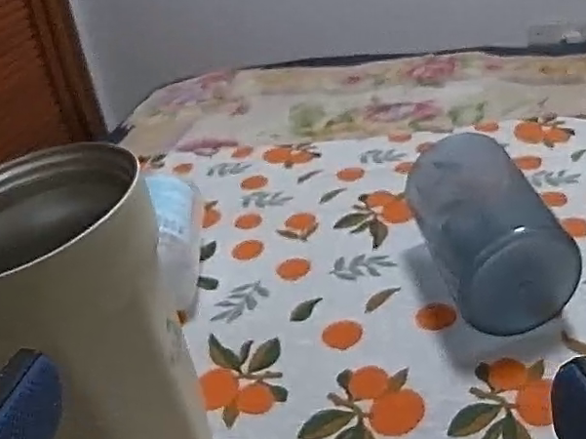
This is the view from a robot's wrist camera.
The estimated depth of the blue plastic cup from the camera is 25.5 cm.
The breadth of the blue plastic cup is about 6.0 cm.
